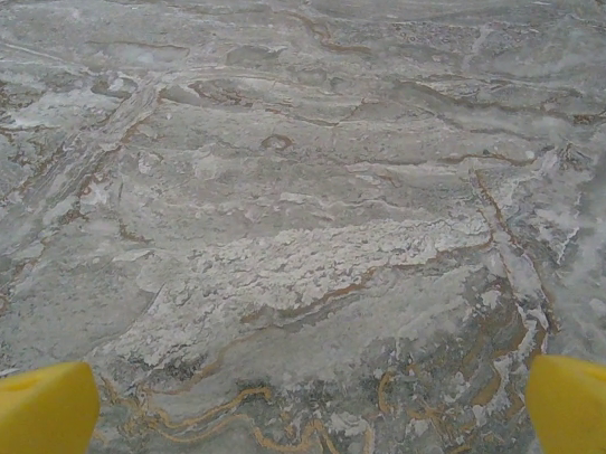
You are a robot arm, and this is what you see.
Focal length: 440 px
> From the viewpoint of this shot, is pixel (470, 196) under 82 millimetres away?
No
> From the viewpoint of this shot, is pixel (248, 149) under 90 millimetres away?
No
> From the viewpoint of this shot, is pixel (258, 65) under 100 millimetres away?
No
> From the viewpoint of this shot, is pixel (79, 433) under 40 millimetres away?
No
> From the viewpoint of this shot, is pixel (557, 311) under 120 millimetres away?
No
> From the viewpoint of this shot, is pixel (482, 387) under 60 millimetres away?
No
